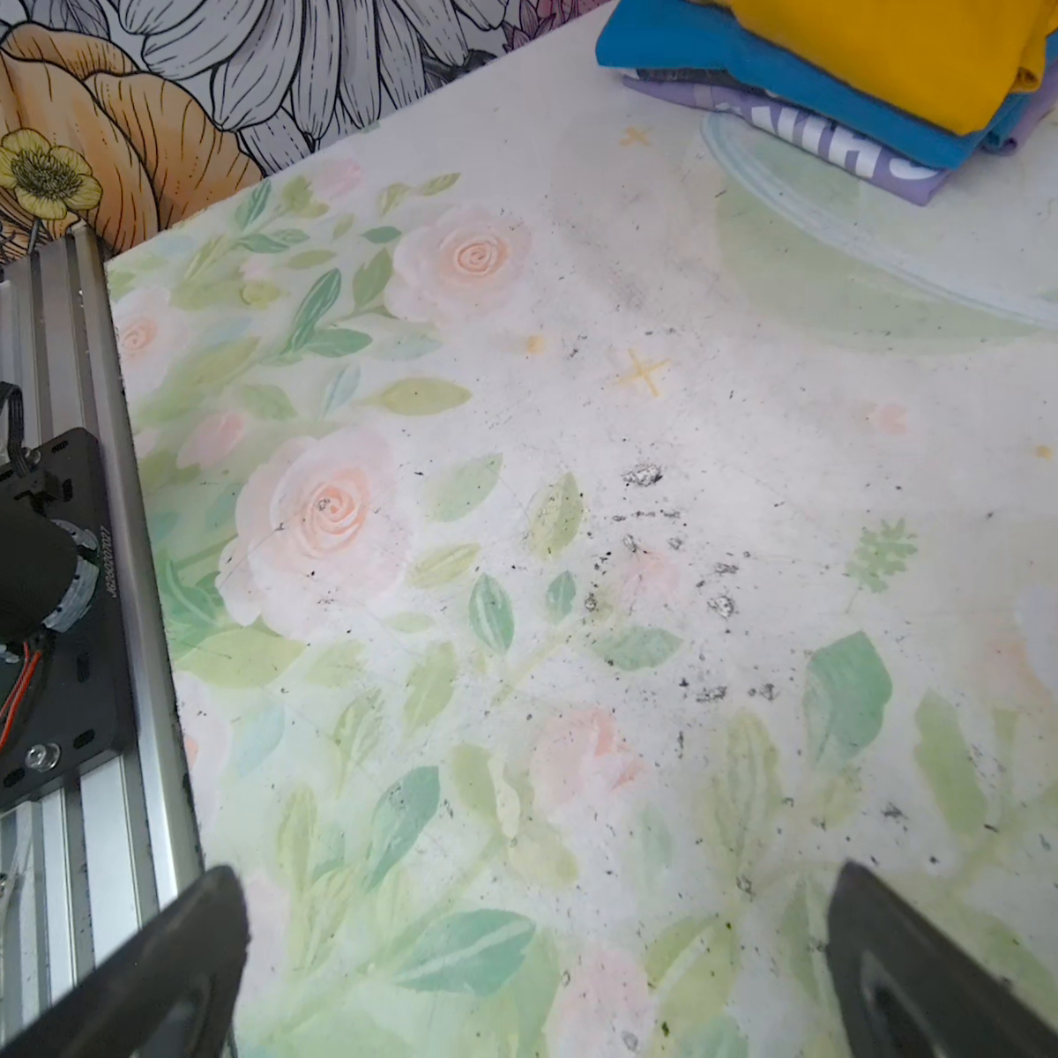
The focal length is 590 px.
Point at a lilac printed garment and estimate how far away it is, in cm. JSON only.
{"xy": [807, 130], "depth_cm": 34.3}
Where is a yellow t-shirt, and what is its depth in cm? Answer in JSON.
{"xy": [935, 56], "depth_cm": 27.7}
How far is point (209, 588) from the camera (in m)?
0.305
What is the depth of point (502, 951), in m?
0.215
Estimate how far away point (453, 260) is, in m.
0.371
